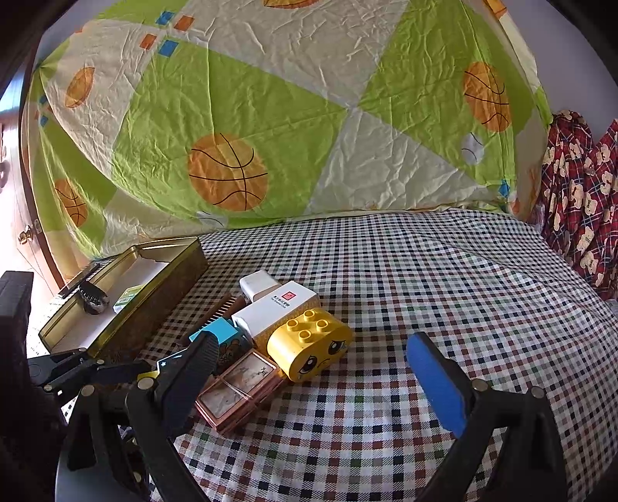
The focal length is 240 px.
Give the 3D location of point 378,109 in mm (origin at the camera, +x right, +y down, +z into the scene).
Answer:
(116, -270, 335)

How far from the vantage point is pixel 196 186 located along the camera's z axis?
0.398 m

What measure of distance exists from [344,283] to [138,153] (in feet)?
1.557

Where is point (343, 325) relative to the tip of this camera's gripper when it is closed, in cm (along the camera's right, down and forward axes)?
(2.3, 0.9, 4.5)

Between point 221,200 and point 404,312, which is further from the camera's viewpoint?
point 221,200

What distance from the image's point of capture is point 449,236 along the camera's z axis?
1.094 ft

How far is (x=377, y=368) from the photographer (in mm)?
171

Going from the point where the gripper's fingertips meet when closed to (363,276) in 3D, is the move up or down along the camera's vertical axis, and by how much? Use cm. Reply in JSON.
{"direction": "up", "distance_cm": 2.3}

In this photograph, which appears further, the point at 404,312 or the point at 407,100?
the point at 407,100

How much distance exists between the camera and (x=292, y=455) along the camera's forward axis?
11.7 cm

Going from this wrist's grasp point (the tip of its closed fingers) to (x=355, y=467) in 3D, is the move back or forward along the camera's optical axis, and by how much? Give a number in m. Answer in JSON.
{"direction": "back", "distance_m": 0.025}

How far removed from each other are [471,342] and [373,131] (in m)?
0.356

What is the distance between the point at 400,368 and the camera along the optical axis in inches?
6.56

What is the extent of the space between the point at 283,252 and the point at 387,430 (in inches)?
11.54

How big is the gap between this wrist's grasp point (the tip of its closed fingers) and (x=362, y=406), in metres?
0.073

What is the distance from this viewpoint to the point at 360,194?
0.420 metres

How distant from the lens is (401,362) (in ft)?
0.563

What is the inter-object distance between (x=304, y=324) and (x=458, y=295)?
6.90 inches

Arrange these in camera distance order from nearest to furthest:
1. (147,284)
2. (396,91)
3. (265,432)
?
(265,432) < (147,284) < (396,91)

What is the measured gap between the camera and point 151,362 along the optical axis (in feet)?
0.628

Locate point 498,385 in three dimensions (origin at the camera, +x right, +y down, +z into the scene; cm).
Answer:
(14.7, 9.4, 12.5)

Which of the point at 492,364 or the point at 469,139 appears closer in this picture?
the point at 492,364

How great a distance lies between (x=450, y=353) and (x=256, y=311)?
178mm

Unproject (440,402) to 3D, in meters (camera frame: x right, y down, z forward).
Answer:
(0.049, 0.052, 0.069)

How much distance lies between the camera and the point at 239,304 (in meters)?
0.253

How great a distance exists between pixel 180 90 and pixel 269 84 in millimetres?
172

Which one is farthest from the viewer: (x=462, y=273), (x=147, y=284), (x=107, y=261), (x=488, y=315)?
(x=107, y=261)
